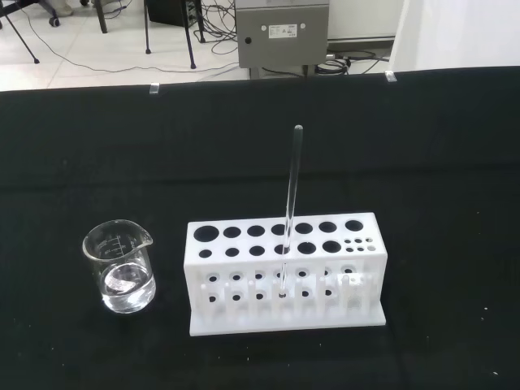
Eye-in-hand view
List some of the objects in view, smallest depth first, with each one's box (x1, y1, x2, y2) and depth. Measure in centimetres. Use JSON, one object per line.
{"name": "glass stirring rod", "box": [279, 125, 303, 298], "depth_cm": 46.5}
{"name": "white test tube rack", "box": [184, 213, 388, 336], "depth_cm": 57.3}
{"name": "glass beaker", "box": [82, 219, 156, 314], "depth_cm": 61.6}
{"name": "gray metal box", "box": [236, 0, 329, 68], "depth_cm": 241.4}

